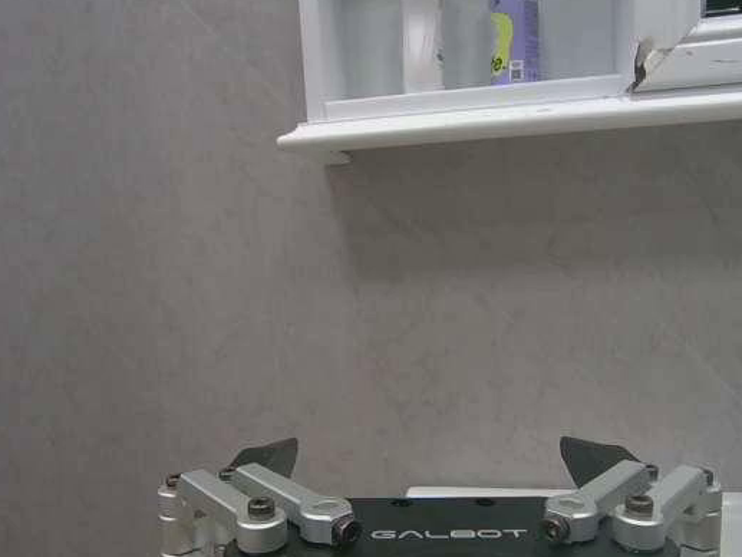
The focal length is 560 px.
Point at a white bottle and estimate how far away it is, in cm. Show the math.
Position in the image: (416, 59)
Opposite edges: (404, 30), (441, 29)
Size in pixels = √((441 − 404)² + (30 − 29)²) = 37 px
Real size ≈ 3.3 cm
Distance = focal length × real size ÷ size in pixels = 560 × 3.3 ÷ 37 = 49.9 cm
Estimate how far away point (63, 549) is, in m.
0.740
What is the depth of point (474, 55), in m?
0.552
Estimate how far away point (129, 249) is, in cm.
65.3
